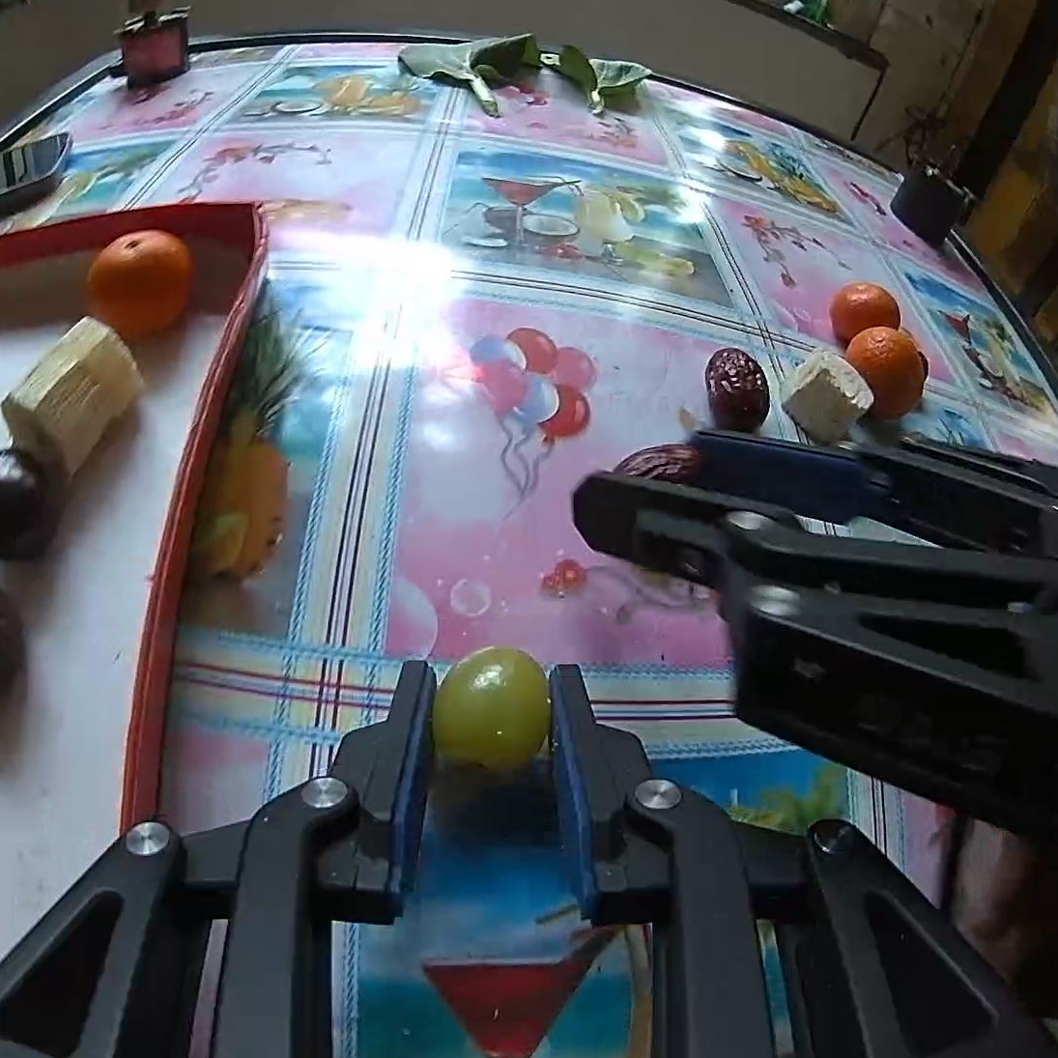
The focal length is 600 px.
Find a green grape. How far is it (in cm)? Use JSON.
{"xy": [489, 703], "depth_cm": 10.8}
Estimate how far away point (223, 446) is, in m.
0.152
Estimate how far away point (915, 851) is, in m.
0.118
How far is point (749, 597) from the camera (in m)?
0.074
